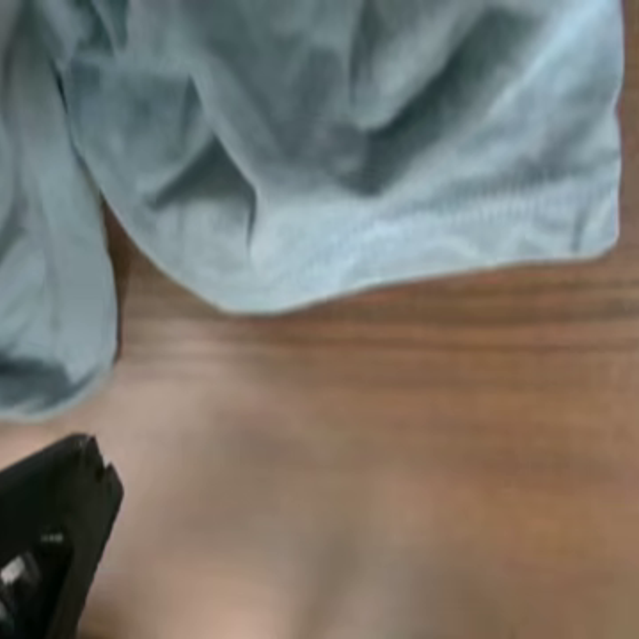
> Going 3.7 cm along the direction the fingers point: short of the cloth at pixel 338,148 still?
yes
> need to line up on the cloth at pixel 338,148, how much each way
0.9 cm left / 5.2 cm up
